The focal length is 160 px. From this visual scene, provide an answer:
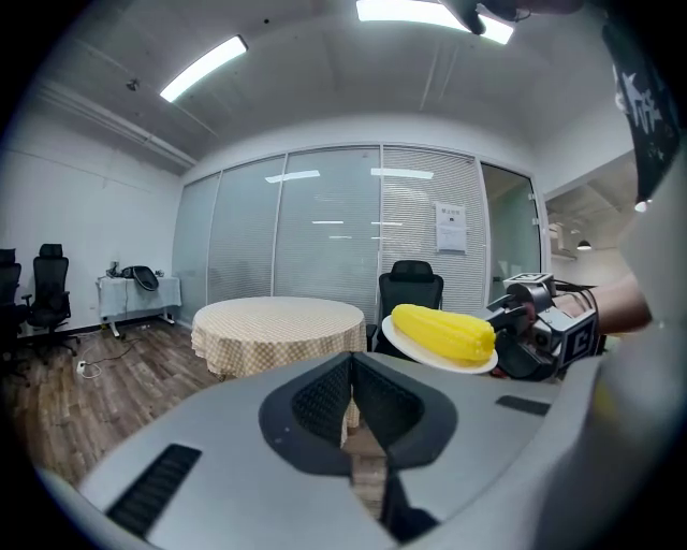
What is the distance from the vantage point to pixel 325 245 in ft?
5.032

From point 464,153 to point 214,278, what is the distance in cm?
332.0

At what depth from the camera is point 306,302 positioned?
122.9 cm

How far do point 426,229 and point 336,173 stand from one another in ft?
3.489

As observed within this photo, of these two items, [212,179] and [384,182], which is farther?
[212,179]

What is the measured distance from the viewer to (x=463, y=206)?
1323 mm

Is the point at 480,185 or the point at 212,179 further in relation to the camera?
the point at 212,179

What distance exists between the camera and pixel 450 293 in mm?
1361

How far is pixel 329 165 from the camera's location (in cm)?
152.8

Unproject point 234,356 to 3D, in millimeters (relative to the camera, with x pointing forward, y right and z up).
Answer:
(477, -395, -290)

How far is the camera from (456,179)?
4.369 feet

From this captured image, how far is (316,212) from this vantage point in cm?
154.8

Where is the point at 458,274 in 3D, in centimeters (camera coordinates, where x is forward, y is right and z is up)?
(134.8, 107.1, 0.5)

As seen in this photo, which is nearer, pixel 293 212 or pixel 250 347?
pixel 250 347

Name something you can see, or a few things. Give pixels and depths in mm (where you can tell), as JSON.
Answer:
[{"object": "table", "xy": [279, 320], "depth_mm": 731}, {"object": "corn", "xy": [444, 332]}, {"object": "plate", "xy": [405, 342]}]

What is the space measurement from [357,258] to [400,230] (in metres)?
0.478

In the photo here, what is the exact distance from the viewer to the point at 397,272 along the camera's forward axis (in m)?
1.233

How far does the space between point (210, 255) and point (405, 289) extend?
2.324 meters
